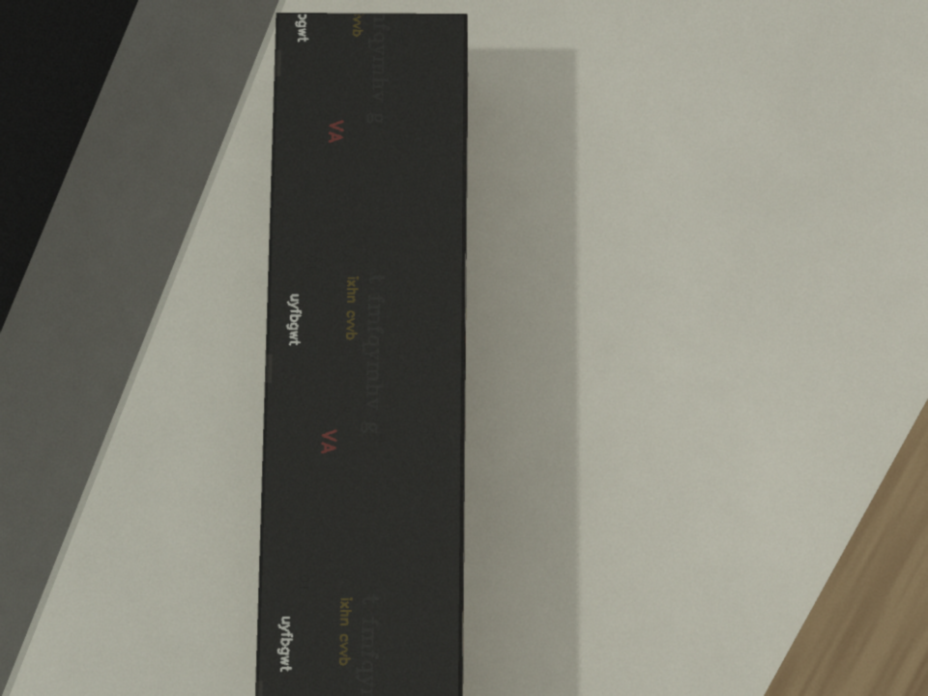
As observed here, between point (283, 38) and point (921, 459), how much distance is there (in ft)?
0.560

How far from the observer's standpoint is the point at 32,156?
1.254 m

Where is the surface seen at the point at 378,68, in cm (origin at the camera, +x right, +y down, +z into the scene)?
(-1.9, -6.1, 52.7)

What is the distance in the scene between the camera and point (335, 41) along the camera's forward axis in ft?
1.733

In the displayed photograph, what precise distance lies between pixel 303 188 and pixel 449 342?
4.7cm

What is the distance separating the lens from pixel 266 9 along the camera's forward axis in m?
1.353

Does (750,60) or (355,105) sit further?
(750,60)

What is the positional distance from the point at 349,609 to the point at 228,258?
0.100 m

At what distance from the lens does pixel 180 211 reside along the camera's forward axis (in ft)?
4.336

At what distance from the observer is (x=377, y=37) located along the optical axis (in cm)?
52.8

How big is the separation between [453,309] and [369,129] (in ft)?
0.147

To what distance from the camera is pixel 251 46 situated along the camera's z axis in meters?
1.347

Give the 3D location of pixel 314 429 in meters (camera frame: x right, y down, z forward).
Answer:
(-0.031, 0.017, 0.505)

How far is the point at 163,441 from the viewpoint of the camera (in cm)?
54.4

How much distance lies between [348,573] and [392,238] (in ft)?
0.240

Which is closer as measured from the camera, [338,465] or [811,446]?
[338,465]

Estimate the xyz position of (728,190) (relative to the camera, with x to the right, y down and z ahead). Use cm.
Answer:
(6.1, -3.6, 55.9)

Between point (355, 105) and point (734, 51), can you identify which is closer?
point (355, 105)

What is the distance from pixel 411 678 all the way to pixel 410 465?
0.146 ft

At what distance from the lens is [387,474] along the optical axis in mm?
503

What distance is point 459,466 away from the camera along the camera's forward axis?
50.3 cm
